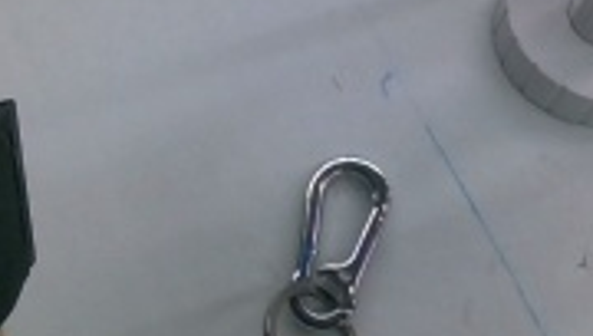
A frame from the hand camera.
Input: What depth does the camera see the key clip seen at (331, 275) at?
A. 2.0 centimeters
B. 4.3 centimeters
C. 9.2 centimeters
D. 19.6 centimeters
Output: D. 19.6 centimeters
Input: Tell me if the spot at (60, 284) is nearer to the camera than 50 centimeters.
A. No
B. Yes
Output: B. Yes
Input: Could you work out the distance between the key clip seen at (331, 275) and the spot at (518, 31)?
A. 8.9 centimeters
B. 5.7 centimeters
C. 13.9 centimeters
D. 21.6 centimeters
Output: A. 8.9 centimeters
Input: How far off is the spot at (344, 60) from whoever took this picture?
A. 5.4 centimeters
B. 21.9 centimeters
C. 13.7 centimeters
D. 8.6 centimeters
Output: B. 21.9 centimeters
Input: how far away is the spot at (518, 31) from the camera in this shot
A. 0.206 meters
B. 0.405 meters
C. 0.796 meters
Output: A. 0.206 meters
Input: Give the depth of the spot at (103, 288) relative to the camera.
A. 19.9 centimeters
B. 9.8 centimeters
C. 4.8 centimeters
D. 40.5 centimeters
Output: A. 19.9 centimeters
